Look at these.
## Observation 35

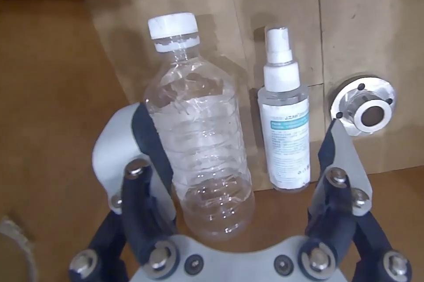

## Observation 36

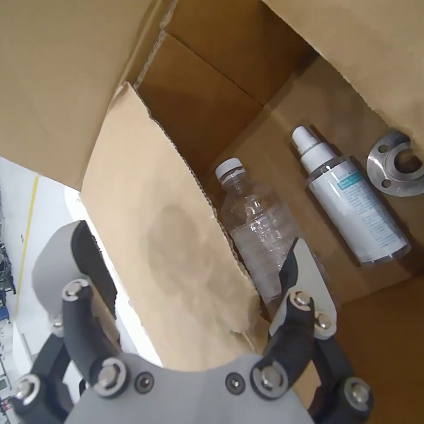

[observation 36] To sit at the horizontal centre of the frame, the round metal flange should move left.
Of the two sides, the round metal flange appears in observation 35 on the right.
